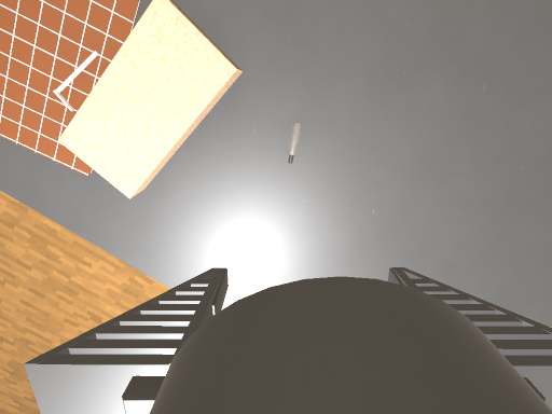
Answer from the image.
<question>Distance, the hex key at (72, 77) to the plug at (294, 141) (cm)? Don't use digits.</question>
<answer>twenty-seven centimetres</answer>
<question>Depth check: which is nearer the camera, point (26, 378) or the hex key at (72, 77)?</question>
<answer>the hex key at (72, 77)</answer>
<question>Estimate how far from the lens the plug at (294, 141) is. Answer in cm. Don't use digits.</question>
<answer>thirty-six centimetres</answer>
